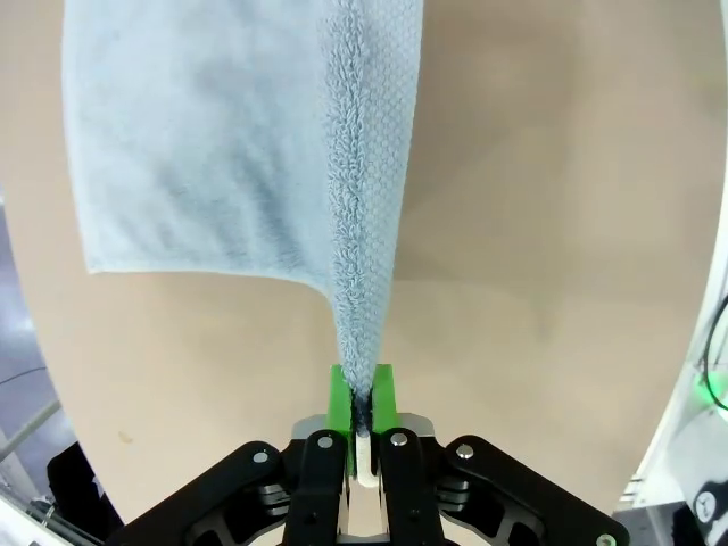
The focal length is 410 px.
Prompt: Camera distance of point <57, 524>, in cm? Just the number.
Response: 76.1

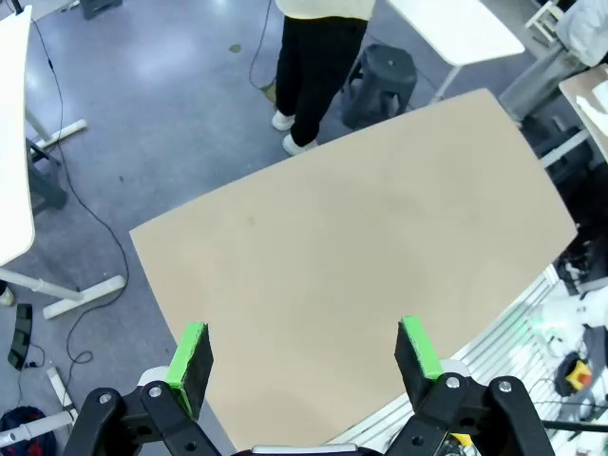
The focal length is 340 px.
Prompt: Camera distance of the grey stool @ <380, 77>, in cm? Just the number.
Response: 155.8

